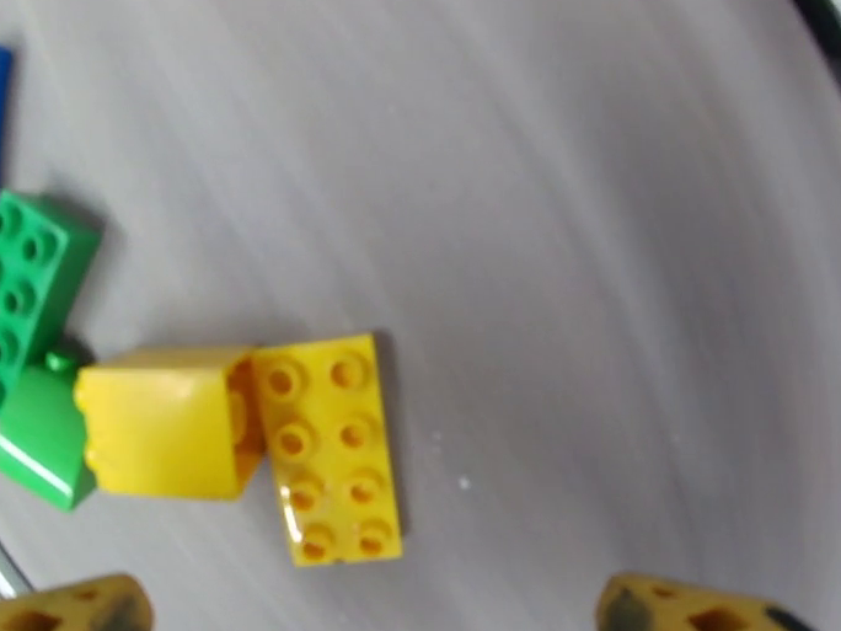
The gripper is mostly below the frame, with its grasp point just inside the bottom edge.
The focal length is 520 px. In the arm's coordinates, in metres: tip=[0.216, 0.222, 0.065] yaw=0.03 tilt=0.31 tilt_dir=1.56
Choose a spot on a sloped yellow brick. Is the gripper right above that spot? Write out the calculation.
Sloped yellow brick: at (165, 417)
Where the gripper would land: (386, 511)
Offset right in the image ≈ -0.050 m
Offset up in the image ≈ 0.033 m
Image right, in the arm's axes = (cos(yaw), sin(yaw)) = (cos(0.03), sin(0.03)) = (1.000, 0.030)
Image up, in the arm's axes = (-sin(yaw), cos(yaw)) = (-0.030, 1.000)
Move = offset right × image right + offset up × image up = -0.050 × (1.000, 0.030) + 0.033 × (-0.030, 1.000) = (-0.051, 0.032) m
New position = tip + move = (0.216, 0.222) + (-0.051, 0.032) = (0.165, 0.254) m
Length of the move = √((-0.051)² + 0.032²) = 0.060 m
Lined up (within 0.02 m)? 0.060 ≥ 0.02, so no
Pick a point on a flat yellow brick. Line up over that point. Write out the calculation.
Flat yellow brick: at (330, 448)
Where the gripper would land: (386, 511)
Offset right in the image ≈ -0.014 m
Offset up in the image ≈ 0.019 m
Image right, in the arm's axes = (cos(yaw), sin(yaw)) = (cos(0.03), sin(0.03)) = (1.000, 0.030)
Image up, in the arm's axes = (-sin(yaw), cos(yaw)) = (-0.030, 1.000)
Move = offset right × image right + offset up × image up = -0.014 × (1.000, 0.030) + 0.019 × (-0.030, 1.000) = (-0.015, 0.019) m
New position = tip + move = (0.216, 0.222) + (-0.015, 0.019) = (0.201, 0.241) m
Length of the move = √((-0.015)² + 0.019²) = 0.024 m
Lined up before moving (within 0.02 m)? 0.024 ≥ 0.02, so no
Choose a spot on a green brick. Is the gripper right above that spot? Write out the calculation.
Green brick: at (41, 444)
Where the gripper would land: (386, 511)
Offset right in the image ≈ -0.092 m
Offset up in the image ≈ 0.023 m
Image right, in the arm's axes = (cos(yaw), sin(yaw)) = (cos(0.03), sin(0.03)) = (1.000, 0.030)
Image up, in the arm's axes = (-sin(yaw), cos(yaw)) = (-0.030, 1.000)
Move = offset right × image right + offset up × image up = -0.092 × (1.000, 0.030) + 0.023 × (-0.030, 1.000) = (-0.093, 0.020) m
New position = tip + move = (0.216, 0.222) + (-0.093, 0.020) = (0.123, 0.242) m
Length of the move = √((-0.093)² + 0.020²) = 0.095 m
Lined up (within 0.02 m)? 0.095 ≥ 0.02, so no
